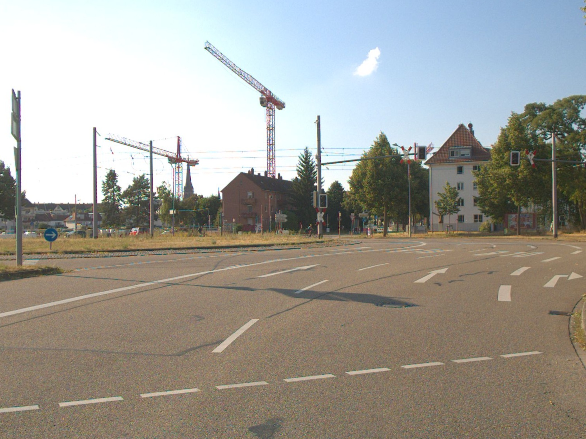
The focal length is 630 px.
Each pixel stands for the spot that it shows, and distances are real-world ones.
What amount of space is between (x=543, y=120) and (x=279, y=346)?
69.2 m

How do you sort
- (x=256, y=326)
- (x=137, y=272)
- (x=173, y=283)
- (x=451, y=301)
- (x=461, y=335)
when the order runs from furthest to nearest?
(x=137, y=272) > (x=173, y=283) > (x=451, y=301) > (x=256, y=326) > (x=461, y=335)

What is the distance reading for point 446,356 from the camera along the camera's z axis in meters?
7.29

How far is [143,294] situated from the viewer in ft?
44.6

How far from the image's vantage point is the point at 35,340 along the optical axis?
8.13 meters

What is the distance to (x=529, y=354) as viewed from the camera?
24.3 ft

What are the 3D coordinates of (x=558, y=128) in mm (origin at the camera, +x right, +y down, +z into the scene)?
(26382, -8614, 63136)

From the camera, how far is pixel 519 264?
21.4 metres

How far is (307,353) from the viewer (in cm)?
742

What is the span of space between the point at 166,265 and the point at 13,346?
13588mm

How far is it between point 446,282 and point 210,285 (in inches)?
229

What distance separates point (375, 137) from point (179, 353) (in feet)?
237

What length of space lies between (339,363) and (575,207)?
7638 centimetres

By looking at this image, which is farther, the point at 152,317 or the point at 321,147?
the point at 321,147

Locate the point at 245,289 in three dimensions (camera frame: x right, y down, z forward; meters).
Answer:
(-1.09, 1.53, 14.50)

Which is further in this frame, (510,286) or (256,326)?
(510,286)

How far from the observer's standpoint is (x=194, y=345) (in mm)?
7802

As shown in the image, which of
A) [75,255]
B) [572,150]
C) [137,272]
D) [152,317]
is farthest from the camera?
[572,150]

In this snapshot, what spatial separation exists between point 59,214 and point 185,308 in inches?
753

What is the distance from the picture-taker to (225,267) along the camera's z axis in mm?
20865

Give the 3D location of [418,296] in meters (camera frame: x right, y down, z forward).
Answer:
(2.56, 1.50, 12.89)

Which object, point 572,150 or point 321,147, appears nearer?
point 321,147

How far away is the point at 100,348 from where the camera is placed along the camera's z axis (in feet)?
24.7
